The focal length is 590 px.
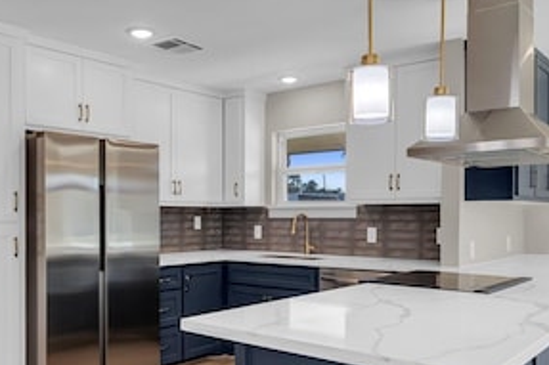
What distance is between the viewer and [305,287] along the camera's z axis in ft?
14.3

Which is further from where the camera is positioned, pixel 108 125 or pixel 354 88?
pixel 108 125

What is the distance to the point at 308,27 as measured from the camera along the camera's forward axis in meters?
3.63

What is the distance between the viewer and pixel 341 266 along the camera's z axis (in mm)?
4249

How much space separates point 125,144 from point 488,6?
89.3 inches

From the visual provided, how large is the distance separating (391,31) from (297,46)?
2.09 feet

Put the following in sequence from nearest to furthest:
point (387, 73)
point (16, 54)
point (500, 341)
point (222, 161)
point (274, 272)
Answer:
point (500, 341) → point (387, 73) → point (16, 54) → point (274, 272) → point (222, 161)

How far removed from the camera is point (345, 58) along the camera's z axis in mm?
4309

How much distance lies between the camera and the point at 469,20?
2.93 m

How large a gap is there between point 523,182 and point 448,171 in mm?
461

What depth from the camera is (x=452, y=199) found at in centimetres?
391

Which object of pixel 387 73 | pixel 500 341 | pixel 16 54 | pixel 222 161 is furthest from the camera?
pixel 222 161

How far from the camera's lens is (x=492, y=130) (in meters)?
2.72

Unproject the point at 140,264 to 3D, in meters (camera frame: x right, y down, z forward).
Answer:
(-0.91, 0.56, 3.89)

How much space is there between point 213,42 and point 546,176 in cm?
253

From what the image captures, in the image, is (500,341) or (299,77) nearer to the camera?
(500,341)

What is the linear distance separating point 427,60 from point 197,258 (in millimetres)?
2248

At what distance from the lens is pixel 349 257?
491cm

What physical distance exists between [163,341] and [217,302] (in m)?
0.63

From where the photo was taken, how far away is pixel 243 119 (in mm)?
5216

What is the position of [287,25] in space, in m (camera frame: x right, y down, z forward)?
(0.07, -0.91, 3.60)

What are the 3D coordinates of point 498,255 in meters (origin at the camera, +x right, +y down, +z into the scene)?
(1.66, 0.55, 4.44)

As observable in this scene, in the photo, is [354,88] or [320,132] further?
[320,132]
